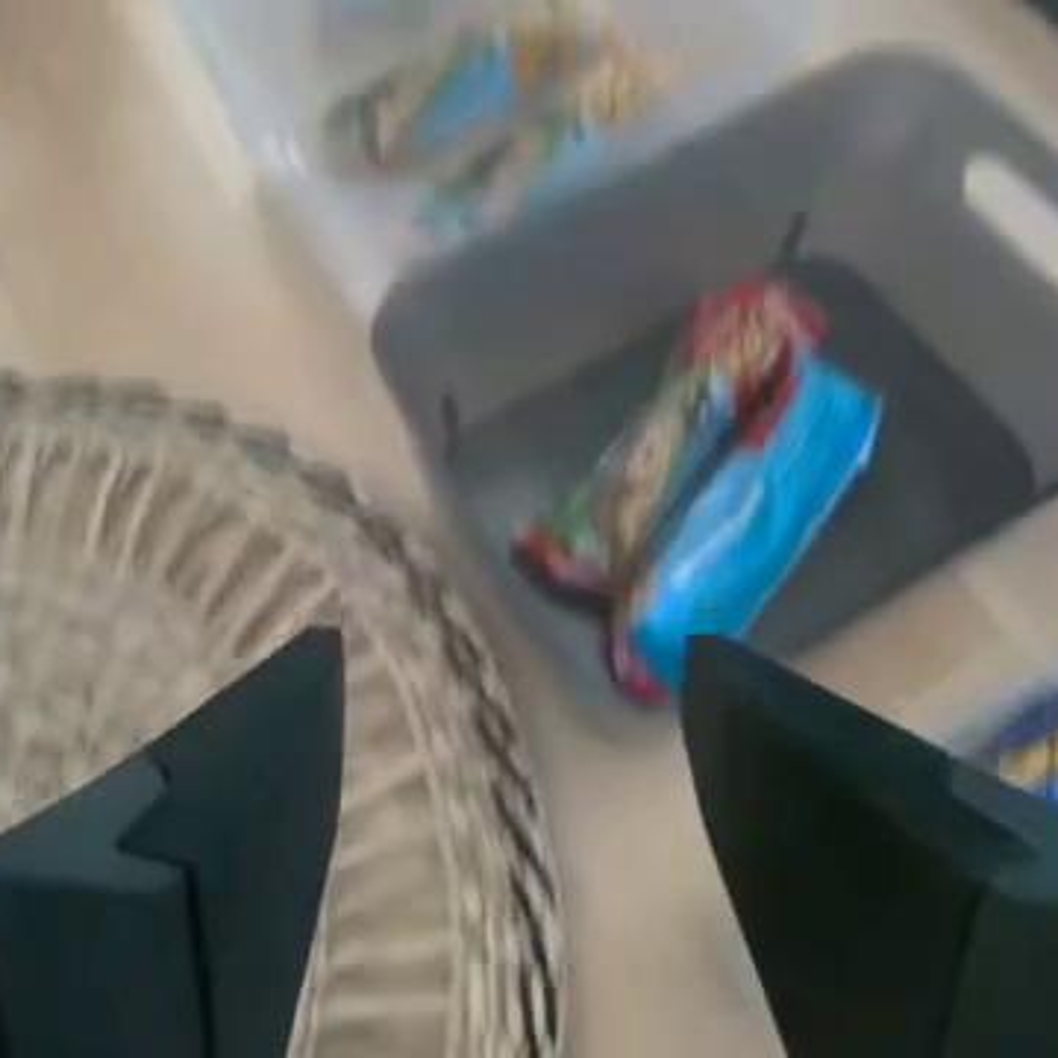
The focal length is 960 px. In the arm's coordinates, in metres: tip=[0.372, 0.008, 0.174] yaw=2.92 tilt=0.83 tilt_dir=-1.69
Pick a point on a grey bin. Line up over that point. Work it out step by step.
Grey bin: pixel (941, 330)
Where the gripper would land: (539, 883)
Error right in the picture ≈ 0.145 m
Error up in the picture ≈ 0.173 m
Picture right, in the arm's axes = (cos(yaw), sin(yaw)) = (cos(2.92), sin(2.92)) = (-0.976, 0.220)
Picture up, in the arm's axes = (-sin(yaw), cos(yaw)) = (-0.220, -0.976)
Move = error right × picture right + error up × picture up = 0.145 × (-0.976, 0.220) + 0.173 × (-0.220, -0.976) = (-0.180, -0.137) m
Target = tip + move = (0.372, 0.008) + (-0.180, -0.137) = (0.192, -0.129) m
Length of the move = √((-0.180)² + (-0.137)²) = 0.226 m
Lined up to begin with (within 0.02 m)? 0.226 ≥ 0.02, so no
